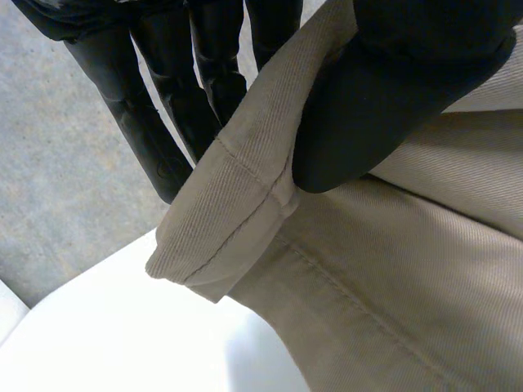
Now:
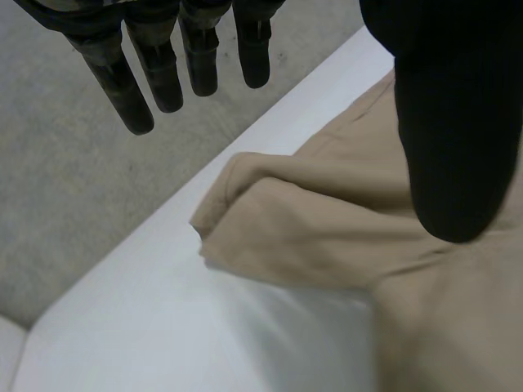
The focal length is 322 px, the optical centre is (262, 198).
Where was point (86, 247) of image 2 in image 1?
[108, 230]
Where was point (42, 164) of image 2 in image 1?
[82, 132]
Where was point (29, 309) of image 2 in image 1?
[37, 285]
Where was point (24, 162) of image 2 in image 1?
[65, 127]
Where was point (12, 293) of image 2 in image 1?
[24, 263]
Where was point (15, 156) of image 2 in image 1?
[58, 119]
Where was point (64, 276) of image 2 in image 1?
[79, 257]
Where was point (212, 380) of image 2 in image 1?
out of view
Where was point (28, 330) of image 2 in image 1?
[30, 307]
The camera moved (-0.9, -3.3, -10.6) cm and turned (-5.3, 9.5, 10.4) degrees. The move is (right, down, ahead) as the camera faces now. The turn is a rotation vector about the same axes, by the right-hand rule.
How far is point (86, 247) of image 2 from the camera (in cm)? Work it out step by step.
Match in image 1: (108, 230)
Lens distortion: small
With the camera's turn undone = (108, 230) rotated by (5.3, -9.5, -10.4) degrees = (45, 237)
Parallax in x = 45 - 86 = -41 px
Pixels from centre = 45 - 262 = -217 px
Depth = (focal length × move right - pixels from centre × move ahead) / parallax = (322 × (-0.9) - (-217) × (-10.6)) / (-41) = (-289.8 - 2300.2) / (-41) = -2590 / (-41) = 63.2 cm
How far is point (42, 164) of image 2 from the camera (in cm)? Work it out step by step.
Match in image 1: (82, 132)
Lens distortion: small
With the camera's turn undone = (82, 132) rotated by (5.3, -9.5, -10.4) degrees = (-14, 134)
Parallax in x = -14 - 42 = -56 px
Pixels from centre = -14 - 262 = -276 px
Depth = (focal length × move right - pixels from centre × move ahead) / parallax = (322 × (-0.9) - (-276) × (-10.6)) / (-56) = (-289.8 - 2925.6) / (-56) = -3215.4 / (-56) = 57.4 cm
